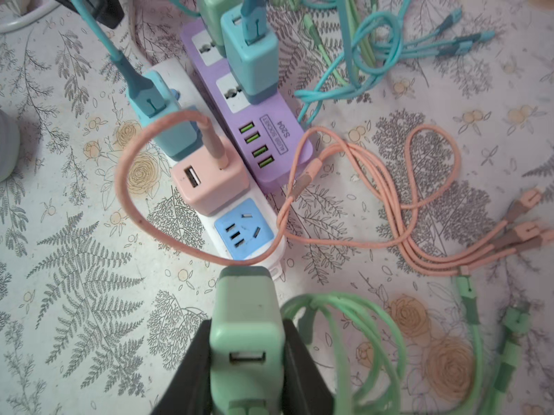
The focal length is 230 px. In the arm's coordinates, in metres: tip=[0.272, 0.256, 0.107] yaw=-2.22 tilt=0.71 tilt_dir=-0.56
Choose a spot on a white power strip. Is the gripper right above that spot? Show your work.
White power strip: at (171, 71)
Where the gripper would land: (244, 335)
Error right in the image ≈ -0.070 m
Error up in the image ≈ 0.180 m
Image right, in the arm's axes = (cos(yaw), sin(yaw)) = (cos(-2.22), sin(-2.22)) = (-0.605, -0.797)
Image up, in the arm's axes = (-sin(yaw), cos(yaw)) = (0.797, -0.605)
Move = error right · image right + error up · image up = -0.070 · (-0.605, -0.797) + 0.180 · (0.797, -0.605) = (0.186, -0.053) m
Target = tip + move = (0.272, 0.256) + (0.186, -0.053) = (0.458, 0.203) m
Distance to move = √(0.186² + (-0.053)²) = 0.193 m
Lined up (within 0.02 m)? 0.193 ≥ 0.02, so no
